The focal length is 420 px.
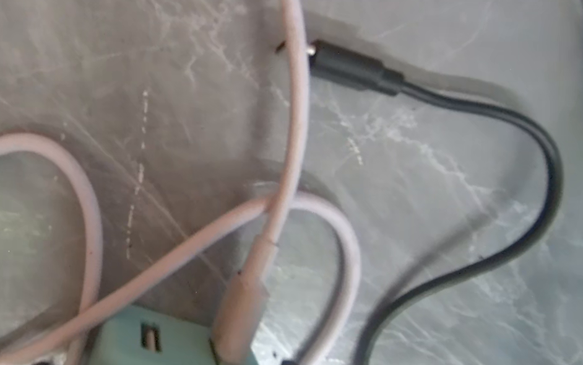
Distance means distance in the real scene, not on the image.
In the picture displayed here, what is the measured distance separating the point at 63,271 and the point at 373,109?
8.8 centimetres

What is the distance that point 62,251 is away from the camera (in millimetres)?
96

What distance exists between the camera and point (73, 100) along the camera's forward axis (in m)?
0.089

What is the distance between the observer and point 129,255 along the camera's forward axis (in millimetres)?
102

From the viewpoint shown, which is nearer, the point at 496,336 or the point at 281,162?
the point at 281,162

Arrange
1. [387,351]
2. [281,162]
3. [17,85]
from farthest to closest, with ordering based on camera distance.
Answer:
[387,351], [281,162], [17,85]

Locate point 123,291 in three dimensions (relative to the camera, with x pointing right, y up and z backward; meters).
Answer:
(-0.041, -0.026, -0.099)

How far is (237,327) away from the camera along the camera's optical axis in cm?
9.6

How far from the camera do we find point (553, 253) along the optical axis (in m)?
0.142

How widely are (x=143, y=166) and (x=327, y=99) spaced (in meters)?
0.049

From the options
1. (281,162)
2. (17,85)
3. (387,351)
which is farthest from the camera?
(387,351)

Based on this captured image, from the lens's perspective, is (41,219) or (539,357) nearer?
(41,219)

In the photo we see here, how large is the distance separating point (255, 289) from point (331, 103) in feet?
0.154

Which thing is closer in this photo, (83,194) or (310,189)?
(83,194)

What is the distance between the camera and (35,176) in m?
0.089

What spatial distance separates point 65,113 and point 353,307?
91 mm

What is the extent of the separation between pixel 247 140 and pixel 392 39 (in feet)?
0.140

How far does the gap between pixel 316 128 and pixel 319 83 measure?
0.035 ft

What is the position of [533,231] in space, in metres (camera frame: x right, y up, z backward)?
(0.057, -0.011, -0.128)

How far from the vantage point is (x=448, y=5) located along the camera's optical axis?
4.56 inches

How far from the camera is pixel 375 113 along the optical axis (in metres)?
0.116

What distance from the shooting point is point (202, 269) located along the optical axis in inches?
4.30

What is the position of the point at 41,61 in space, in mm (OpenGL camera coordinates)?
(-57, 26, -85)
